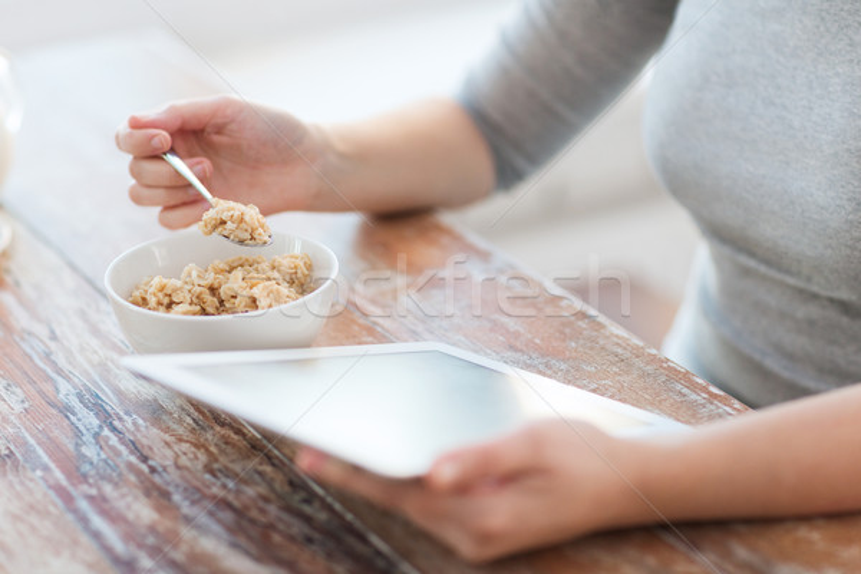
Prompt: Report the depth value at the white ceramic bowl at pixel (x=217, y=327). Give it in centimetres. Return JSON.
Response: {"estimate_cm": 76.8}

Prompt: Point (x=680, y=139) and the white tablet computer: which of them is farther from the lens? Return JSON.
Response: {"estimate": "point (x=680, y=139)"}

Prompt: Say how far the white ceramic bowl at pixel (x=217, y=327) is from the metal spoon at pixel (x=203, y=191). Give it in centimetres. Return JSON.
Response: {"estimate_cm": 14.4}

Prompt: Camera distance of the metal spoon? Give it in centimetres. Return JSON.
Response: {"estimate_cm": 88.4}

